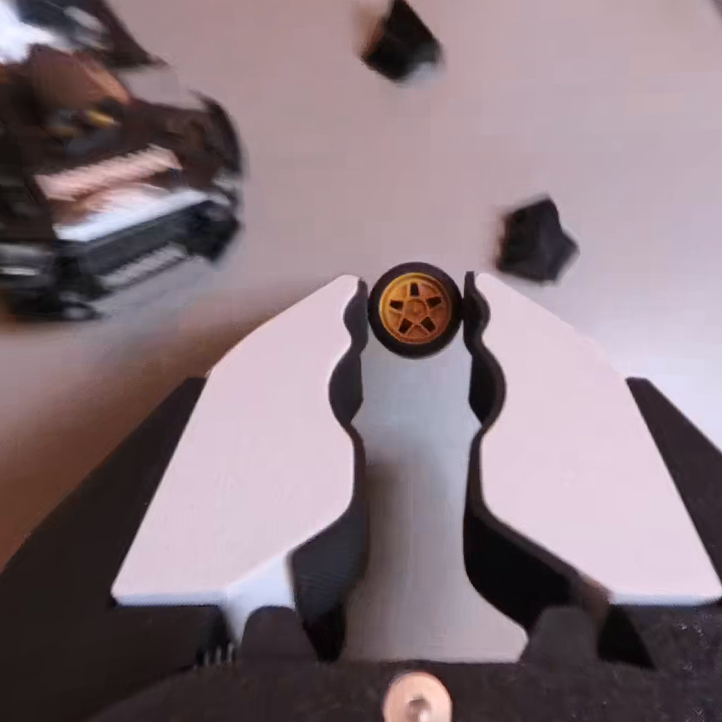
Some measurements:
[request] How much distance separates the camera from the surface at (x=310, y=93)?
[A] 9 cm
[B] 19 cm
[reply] [B] 19 cm
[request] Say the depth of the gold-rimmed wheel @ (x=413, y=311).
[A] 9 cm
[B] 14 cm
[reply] [B] 14 cm
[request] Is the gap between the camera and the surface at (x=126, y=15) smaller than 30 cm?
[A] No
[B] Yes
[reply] [B] Yes
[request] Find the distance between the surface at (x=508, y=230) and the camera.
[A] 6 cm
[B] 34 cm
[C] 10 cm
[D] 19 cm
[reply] [D] 19 cm
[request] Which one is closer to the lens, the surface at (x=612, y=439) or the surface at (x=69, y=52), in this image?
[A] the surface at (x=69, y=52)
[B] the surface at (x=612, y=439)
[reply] [B] the surface at (x=612, y=439)
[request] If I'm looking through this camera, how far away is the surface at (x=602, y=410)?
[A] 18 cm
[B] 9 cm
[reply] [B] 9 cm
